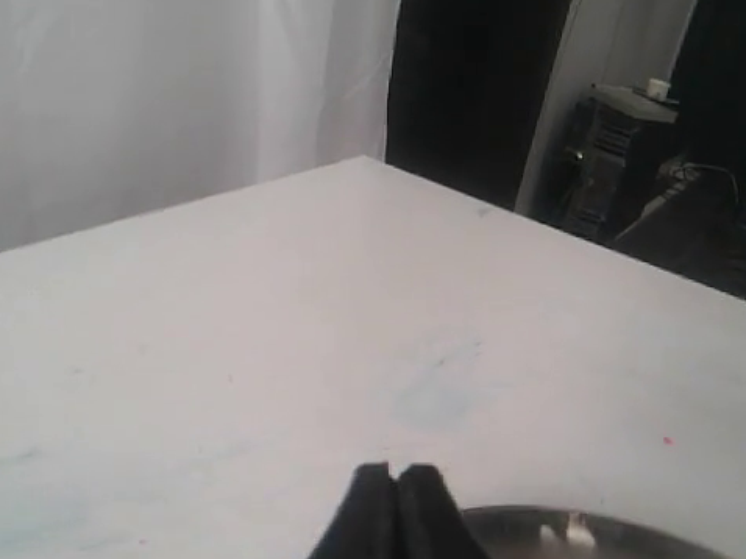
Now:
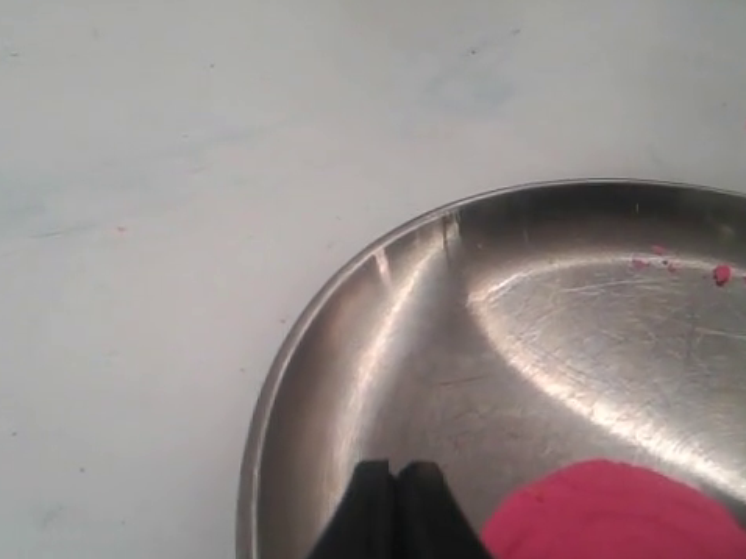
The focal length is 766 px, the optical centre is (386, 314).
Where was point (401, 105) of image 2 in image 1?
[379, 416]
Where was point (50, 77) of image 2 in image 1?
[104, 390]
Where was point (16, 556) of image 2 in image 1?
out of view
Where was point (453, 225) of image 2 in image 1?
hidden
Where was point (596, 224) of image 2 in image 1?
[519, 545]
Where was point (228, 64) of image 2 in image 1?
[245, 376]
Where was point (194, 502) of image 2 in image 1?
out of view
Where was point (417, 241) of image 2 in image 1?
hidden
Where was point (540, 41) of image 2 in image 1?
[501, 352]
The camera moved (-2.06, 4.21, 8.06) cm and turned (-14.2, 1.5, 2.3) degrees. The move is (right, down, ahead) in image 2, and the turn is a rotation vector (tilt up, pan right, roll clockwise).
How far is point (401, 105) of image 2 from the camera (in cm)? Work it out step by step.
Match in image 1: (379, 416)
Lens distortion: small
With the camera's turn undone = (379, 416) rotated by (14.2, -1.5, -2.3) degrees = (359, 226)
Disparity in y = 226 - 105 = 121 px
Pixels from centre = 226 - 314 = -88 px
Depth = (focal length * move down - pixels from centre * move ahead) / disparity = (766 * 4.21 - (-88) * 8.06) / 121 = (3224.86 - (-709.28)) / 121 = 3934.14 / 121 = 32.5 cm
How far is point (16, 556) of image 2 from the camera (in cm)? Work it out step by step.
Match in image 1: out of view, so can't triangulate
Estimated depth ≈ 15.8 cm
